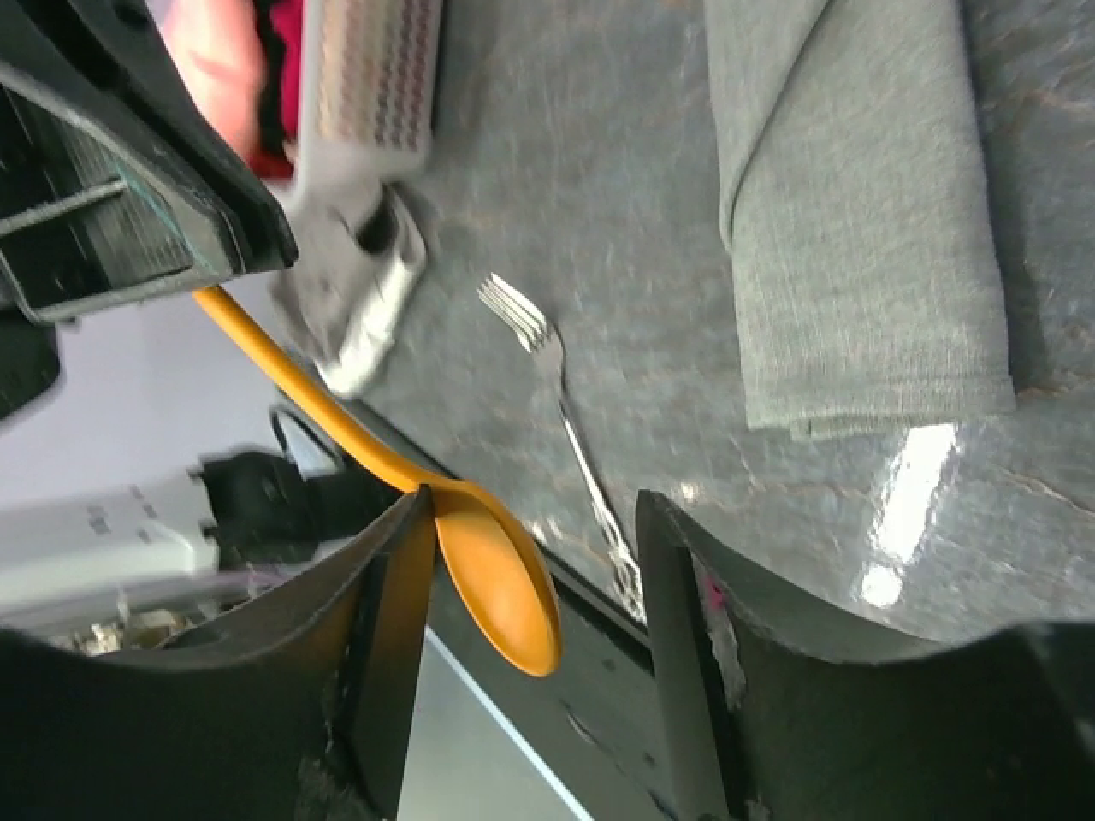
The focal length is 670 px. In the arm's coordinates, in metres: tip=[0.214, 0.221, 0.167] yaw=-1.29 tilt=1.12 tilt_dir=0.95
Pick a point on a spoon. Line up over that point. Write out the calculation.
Spoon: pixel (497, 565)
Spot straight below the gripper: (535, 505)
Error right in the picture ≈ -0.004 m
Error up in the picture ≈ -0.012 m
Picture right, in the arm's axes = (cos(yaw), sin(yaw)) = (cos(-1.29), sin(-1.29)) = (0.277, -0.961)
Picture up, in the arm's axes = (-sin(yaw), cos(yaw)) = (0.961, 0.277)
Move = error right × picture right + error up × picture up = -0.004 × (0.277, -0.961) + (-0.012) × (0.961, 0.277) = (-0.013, 0.001) m
Target = tip + move = (0.214, 0.221) + (-0.013, 0.001) = (0.201, 0.222) m
Length of the move = √((-0.013)² + 0.001²) = 0.013 m
Lined up before the move (within 0.02 m)? 0.013 < 0.02, so yes
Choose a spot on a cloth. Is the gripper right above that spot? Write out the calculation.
Cloth: pixel (858, 235)
Spot straight below the gripper: (535, 505)
Error right in the picture ≈ 0.001 m
Error up in the picture ≈ 0.073 m
Picture right, in the arm's axes = (cos(yaw), sin(yaw)) = (cos(-1.29), sin(-1.29)) = (0.277, -0.961)
Picture up, in the arm's axes = (-sin(yaw), cos(yaw)) = (0.961, 0.277)
Move = error right × picture right + error up × picture up = 0.001 × (0.277, -0.961) + 0.073 × (0.961, 0.277) = (0.070, 0.019) m
Target = tip + move = (0.214, 0.221) + (0.070, 0.019) = (0.284, 0.240) m
Length of the move = √(0.070² + 0.019²) = 0.073 m
Lined up (within 0.02 m)? 0.073 ≥ 0.02, so no
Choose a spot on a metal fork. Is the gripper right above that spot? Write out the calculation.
Metal fork: pixel (510, 307)
Spot straight below the gripper: (535, 505)
Error right in the picture ≈ -0.228 m
Error up in the picture ≈ 0.065 m
Picture right, in the arm's axes = (cos(yaw), sin(yaw)) = (cos(-1.29), sin(-1.29)) = (0.277, -0.961)
Picture up, in the arm's axes = (-sin(yaw), cos(yaw)) = (0.961, 0.277)
Move = error right × picture right + error up × picture up = -0.228 × (0.277, -0.961) + 0.065 × (0.961, 0.277) = (-0.001, 0.237) m
Target = tip + move = (0.214, 0.221) + (-0.001, 0.237) = (0.213, 0.458) m
Length of the move = √((-0.001)² + 0.237²) = 0.237 m
Lined up (within 0.02 m)? 0.237 ≥ 0.02, so no
